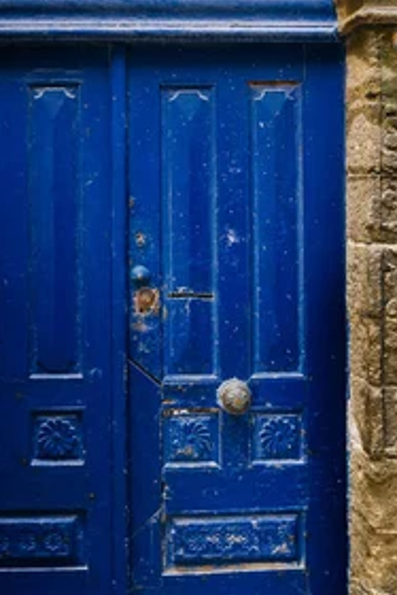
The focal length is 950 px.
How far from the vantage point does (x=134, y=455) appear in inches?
131

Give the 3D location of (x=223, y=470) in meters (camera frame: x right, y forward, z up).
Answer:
(0.09, 3.34, -0.60)

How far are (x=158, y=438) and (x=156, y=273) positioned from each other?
1.89ft

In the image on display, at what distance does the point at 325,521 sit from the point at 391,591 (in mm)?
336

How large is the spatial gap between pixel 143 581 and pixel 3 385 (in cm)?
84

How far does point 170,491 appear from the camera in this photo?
10.9 feet

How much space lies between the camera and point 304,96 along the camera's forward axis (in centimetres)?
334

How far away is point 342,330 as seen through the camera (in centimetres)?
337

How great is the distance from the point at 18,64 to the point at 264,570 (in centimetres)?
196

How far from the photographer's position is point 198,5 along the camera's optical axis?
10.6 feet

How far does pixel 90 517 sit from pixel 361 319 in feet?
3.78

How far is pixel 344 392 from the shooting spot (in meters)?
3.38

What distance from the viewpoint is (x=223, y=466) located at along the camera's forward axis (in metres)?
3.34

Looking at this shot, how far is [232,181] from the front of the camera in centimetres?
333

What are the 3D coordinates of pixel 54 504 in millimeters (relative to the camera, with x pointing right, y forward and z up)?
(-502, 3289, -719)

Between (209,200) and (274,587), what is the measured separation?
4.49ft

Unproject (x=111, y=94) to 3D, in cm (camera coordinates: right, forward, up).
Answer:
(-30, 328, 70)

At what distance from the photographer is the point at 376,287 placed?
3127 mm
